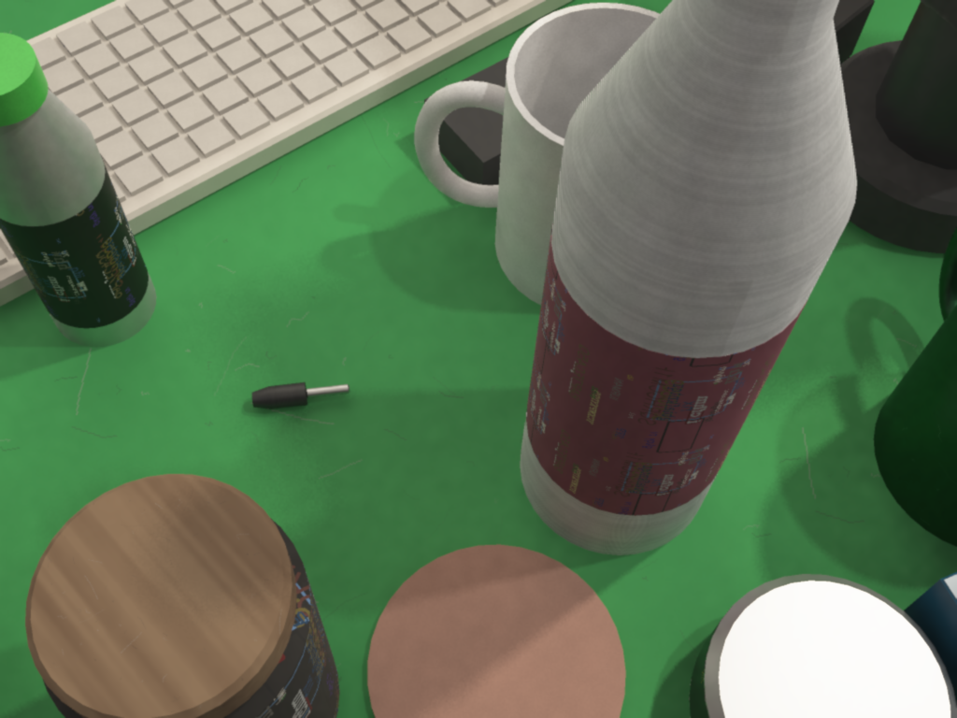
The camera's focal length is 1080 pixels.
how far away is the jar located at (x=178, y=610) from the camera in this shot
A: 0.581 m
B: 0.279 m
B
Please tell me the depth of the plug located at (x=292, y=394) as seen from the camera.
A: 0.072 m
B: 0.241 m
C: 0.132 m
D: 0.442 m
D
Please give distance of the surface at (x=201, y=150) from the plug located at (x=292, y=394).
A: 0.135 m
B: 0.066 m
A
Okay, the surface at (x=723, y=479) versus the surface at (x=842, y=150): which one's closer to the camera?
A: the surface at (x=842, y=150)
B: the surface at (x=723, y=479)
A
